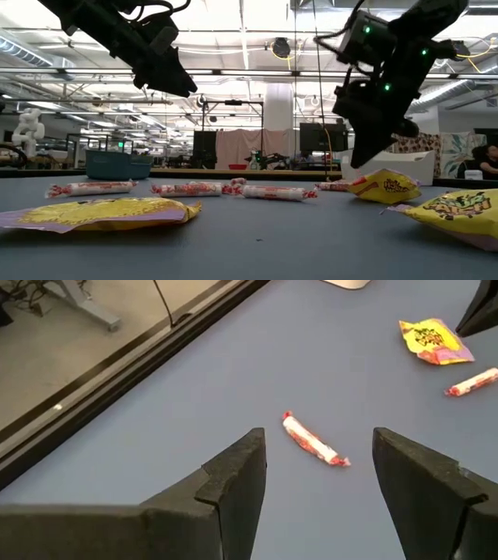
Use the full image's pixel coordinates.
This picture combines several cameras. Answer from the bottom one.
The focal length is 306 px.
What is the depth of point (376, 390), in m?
0.343
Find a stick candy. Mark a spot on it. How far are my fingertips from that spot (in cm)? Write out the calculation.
Where the fingertips would meet: at (319, 446), depth ≈ 11.0 cm
Stick candy: at (313, 439), depth ≈ 29.1 cm
Ahead = object depth - fingertip depth = 29.1 - 11.0 = 18.1 cm
Right of the fingertips ≈ 1.1 cm
Down from the fingertips ≈ 2.5 cm
Total distance = √(ahead² + right² + down²) = √(18.1² + 1.1² + 2.5²) = 18.3 cm
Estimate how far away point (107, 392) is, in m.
0.328
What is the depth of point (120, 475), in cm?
28.1
